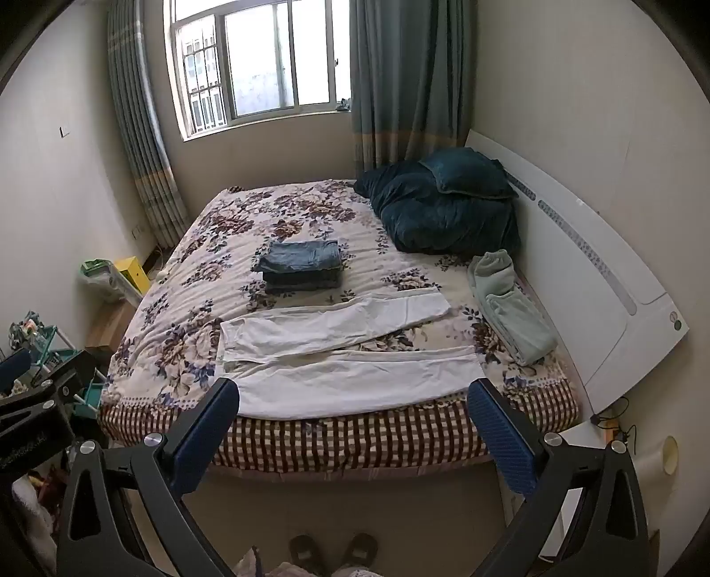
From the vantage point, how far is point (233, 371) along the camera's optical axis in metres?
0.754

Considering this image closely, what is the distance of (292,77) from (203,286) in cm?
188.8

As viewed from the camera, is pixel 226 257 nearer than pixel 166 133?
Yes

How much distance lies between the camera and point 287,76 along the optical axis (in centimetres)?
167.4

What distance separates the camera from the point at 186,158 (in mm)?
1942

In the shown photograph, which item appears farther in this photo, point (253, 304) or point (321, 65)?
point (321, 65)

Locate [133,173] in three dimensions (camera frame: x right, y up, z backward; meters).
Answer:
(-2.077, 1.213, -1.760)

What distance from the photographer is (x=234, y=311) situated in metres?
0.945

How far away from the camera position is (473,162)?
1.135 meters

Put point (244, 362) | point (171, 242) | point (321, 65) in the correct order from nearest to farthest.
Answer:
point (244, 362), point (321, 65), point (171, 242)

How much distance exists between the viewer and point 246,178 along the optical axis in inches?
87.45

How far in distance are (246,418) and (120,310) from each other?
157.8 cm

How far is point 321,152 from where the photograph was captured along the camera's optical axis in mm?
2053

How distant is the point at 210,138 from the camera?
6.186 feet

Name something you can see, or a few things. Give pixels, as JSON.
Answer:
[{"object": "white headboard", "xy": [598, 275]}]

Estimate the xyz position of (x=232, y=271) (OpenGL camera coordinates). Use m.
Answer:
(-0.532, 0.131, -1.127)

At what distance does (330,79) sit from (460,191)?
1.546 meters

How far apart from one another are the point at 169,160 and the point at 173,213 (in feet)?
1.869
